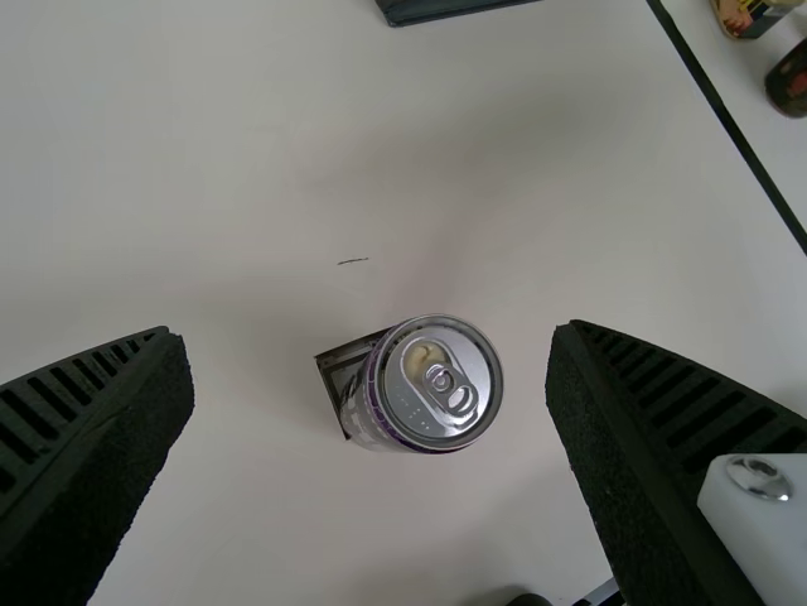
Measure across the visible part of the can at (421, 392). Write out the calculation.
True span: about 5.5 cm
Edges: (421, 316), (421, 452)
Span in pixels = 452 - 316 = 136 px
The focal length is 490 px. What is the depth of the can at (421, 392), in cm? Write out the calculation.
Depth = focal length * true span / span in pixels = 490 * 5.5 / 136 = 19.8 cm
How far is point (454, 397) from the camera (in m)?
0.20
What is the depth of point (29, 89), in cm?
34.7
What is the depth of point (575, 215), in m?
0.42
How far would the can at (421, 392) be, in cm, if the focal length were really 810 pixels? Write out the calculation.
Depth = focal length * true span / span in pixels = 810 * 5.5 / 136 = 32.8 cm
